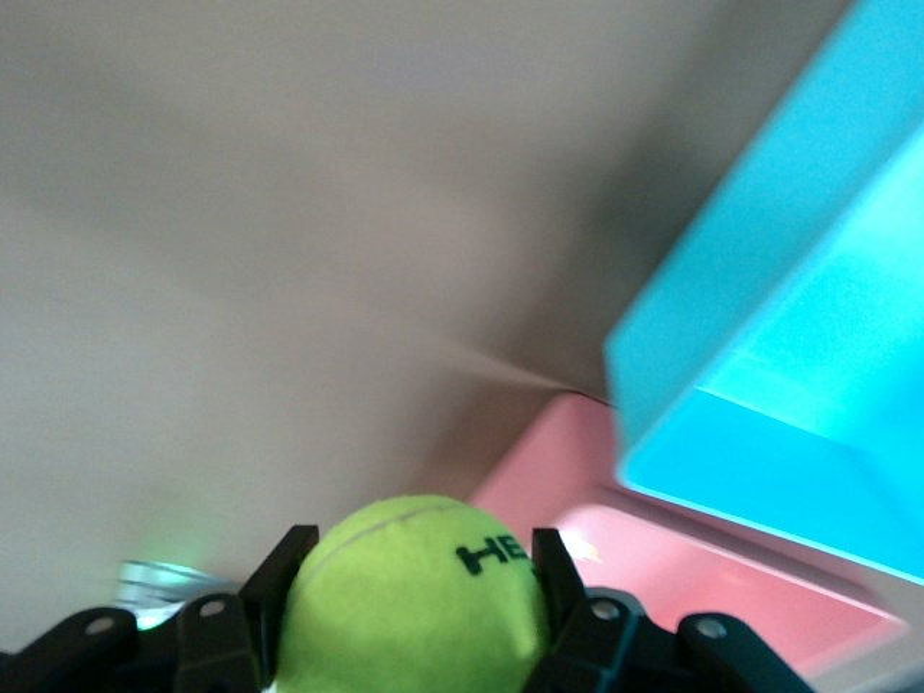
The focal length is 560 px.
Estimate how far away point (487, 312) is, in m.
0.327
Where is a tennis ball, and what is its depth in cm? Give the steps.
Location: (415, 598)
Edges: (289, 594), (542, 594)
Size in pixels = 542 - 289 = 253 px
Physical size ≈ 5.8 cm
Depth = focal length · physical size / size in pixels = 560 · 5.8 / 253 = 12.8 cm
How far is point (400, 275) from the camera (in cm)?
30.7
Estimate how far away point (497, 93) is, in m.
0.253
